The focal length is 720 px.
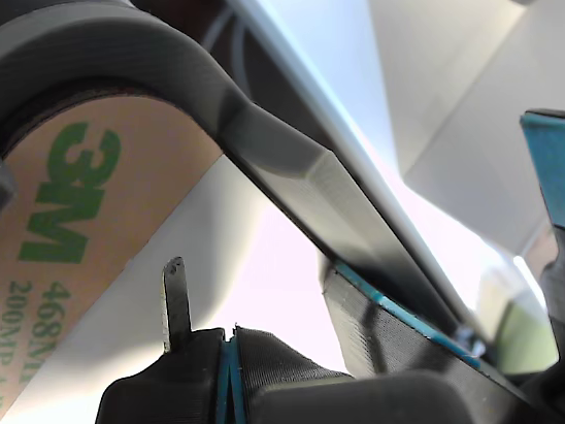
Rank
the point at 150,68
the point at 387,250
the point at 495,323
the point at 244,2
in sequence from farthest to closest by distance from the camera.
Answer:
the point at 495,323, the point at 244,2, the point at 387,250, the point at 150,68

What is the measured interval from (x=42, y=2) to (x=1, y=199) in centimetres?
4.4

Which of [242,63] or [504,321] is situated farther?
[504,321]

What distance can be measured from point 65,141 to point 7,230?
0.62 inches

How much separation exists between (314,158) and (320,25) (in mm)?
153

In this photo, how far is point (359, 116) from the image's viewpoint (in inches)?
11.55

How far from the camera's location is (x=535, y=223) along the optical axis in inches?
11.60

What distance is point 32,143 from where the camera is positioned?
3.66 inches

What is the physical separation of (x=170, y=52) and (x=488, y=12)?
0.800 feet

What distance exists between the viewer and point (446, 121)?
33.0 cm

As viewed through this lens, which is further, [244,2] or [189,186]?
[244,2]

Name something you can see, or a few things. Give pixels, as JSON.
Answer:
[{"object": "protective film", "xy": [67, 261]}]

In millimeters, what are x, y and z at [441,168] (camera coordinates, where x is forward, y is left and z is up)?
(325, -74, 20)

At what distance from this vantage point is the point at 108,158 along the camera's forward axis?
4.08 inches

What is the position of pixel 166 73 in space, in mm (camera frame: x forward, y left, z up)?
(110, 18, 22)

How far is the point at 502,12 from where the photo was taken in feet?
1.047

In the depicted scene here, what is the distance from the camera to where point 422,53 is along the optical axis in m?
0.296

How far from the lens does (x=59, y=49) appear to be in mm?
96
